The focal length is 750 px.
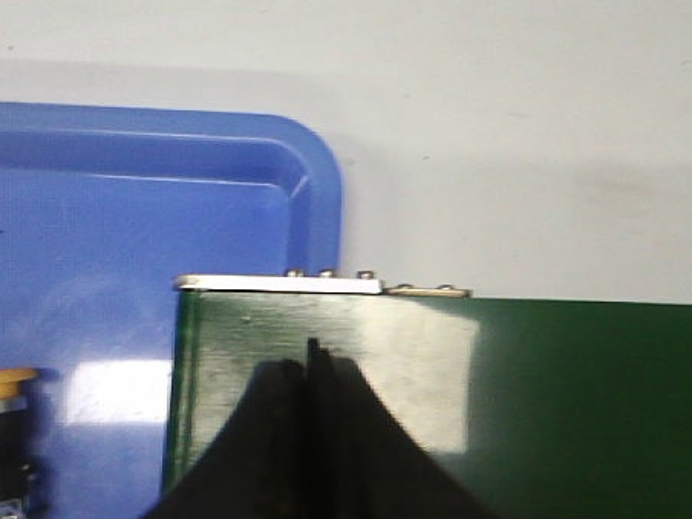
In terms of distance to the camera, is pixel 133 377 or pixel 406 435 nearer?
pixel 406 435

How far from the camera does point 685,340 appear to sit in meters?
0.276

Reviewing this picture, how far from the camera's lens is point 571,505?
26.6 centimetres

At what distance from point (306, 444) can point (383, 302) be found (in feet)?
0.574

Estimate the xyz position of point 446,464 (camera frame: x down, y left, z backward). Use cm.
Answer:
(7.1, -3.5, -26.8)

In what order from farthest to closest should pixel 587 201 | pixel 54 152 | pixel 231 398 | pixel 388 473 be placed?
pixel 587 201
pixel 54 152
pixel 231 398
pixel 388 473

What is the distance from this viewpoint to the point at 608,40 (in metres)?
0.365

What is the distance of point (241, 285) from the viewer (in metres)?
0.273

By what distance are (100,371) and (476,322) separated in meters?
0.168

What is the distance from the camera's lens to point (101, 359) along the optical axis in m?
0.332

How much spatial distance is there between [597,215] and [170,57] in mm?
212

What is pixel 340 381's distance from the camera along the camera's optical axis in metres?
0.102

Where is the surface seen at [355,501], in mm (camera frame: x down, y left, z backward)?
(23, -1, -73)

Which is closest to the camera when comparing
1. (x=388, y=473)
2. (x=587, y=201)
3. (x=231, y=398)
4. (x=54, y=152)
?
(x=388, y=473)

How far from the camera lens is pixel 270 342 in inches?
10.63

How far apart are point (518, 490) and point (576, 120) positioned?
17.8 cm

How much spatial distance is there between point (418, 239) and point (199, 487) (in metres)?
0.277

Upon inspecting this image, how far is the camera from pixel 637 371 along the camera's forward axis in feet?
0.897

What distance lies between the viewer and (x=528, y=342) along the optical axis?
0.899 feet

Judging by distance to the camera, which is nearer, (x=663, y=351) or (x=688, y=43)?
(x=663, y=351)

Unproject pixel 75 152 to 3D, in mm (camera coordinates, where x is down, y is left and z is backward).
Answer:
(-47, 119, -326)

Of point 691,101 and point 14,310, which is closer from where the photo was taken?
point 14,310

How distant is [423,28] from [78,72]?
0.543ft
